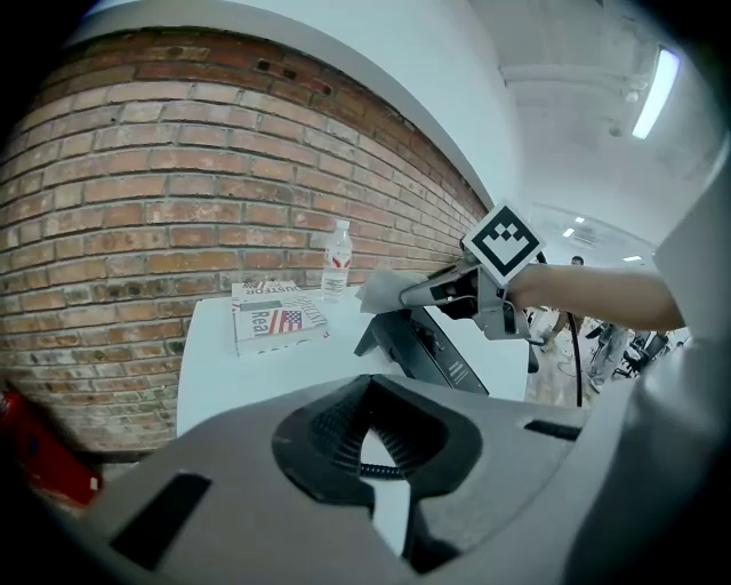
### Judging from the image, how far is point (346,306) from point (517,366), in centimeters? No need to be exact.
49 cm

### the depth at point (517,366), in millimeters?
331 mm

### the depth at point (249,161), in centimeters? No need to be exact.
31 cm

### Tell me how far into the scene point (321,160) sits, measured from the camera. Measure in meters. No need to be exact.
0.42 m

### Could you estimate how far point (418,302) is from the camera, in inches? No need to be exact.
10 in

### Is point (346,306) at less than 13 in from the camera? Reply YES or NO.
NO

